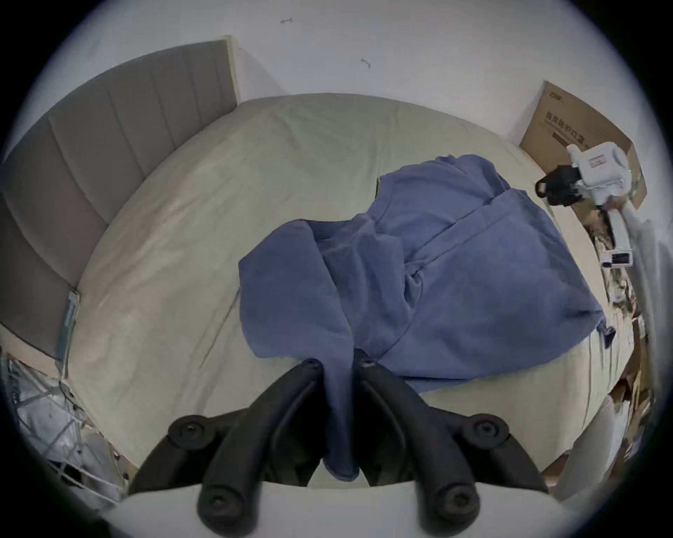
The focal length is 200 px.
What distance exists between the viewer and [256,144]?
13.45 inches

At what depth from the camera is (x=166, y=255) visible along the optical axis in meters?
0.20

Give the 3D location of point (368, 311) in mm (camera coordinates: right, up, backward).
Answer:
(25, -33, -154)

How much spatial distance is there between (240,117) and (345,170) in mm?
533

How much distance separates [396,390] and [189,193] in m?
0.38

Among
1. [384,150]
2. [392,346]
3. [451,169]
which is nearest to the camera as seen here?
[392,346]

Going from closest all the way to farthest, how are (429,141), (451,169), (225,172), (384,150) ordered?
(451,169)
(225,172)
(384,150)
(429,141)

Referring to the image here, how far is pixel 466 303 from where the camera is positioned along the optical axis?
0.16m

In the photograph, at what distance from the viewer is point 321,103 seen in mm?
535

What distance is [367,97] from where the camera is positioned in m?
0.62

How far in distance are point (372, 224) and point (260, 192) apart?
0.17 metres

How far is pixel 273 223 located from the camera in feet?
0.73

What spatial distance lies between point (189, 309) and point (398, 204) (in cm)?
26.0

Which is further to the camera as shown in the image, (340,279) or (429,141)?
(429,141)

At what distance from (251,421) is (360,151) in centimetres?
39.2

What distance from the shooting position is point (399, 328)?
0.498 ft

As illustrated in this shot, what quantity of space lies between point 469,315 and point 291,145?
0.40m

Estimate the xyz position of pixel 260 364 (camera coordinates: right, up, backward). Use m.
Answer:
(-0.062, -0.078, -0.145)

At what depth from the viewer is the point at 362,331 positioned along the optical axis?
0.481 ft

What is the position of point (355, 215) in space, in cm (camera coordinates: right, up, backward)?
(2.1, 6.2, -22.1)

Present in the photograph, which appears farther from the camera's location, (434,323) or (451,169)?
(451,169)

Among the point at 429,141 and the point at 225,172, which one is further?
the point at 429,141

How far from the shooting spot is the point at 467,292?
0.17 metres
